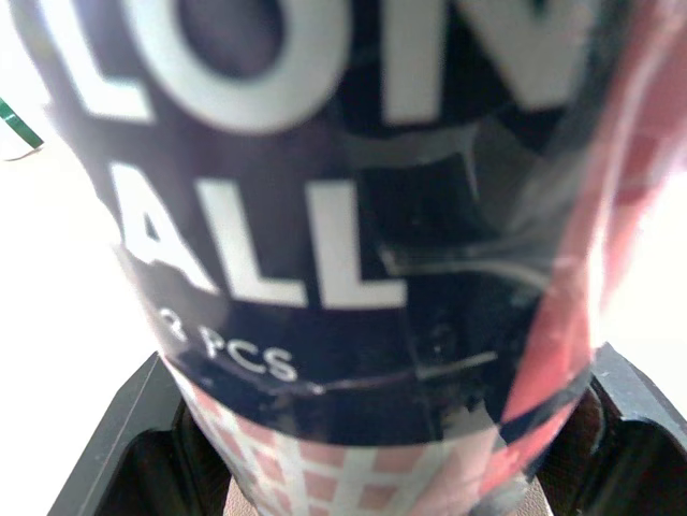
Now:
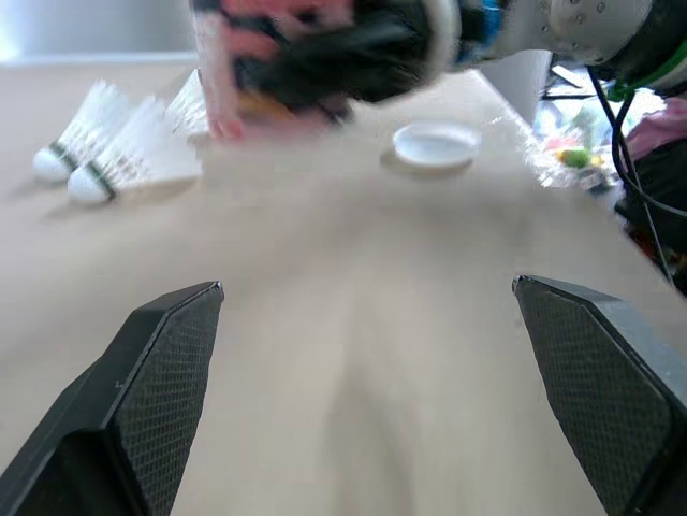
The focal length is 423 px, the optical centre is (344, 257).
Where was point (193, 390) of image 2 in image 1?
on the gripper
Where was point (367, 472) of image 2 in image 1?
out of view
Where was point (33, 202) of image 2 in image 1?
out of view
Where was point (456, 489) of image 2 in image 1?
out of view
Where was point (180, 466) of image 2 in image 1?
on the gripper
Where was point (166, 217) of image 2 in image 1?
hidden
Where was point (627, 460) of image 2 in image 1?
on the gripper
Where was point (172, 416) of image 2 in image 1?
on the gripper
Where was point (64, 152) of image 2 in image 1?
out of view
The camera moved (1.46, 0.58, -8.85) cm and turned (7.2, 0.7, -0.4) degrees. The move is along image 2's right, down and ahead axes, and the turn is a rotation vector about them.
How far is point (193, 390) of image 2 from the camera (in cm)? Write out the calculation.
In image 1: it moves with the camera, so can't triangulate
Depth by eye ≈ 8.2 cm
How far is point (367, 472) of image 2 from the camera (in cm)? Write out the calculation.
In image 1: out of view, so can't triangulate
Depth by eye ≈ 13.0 cm
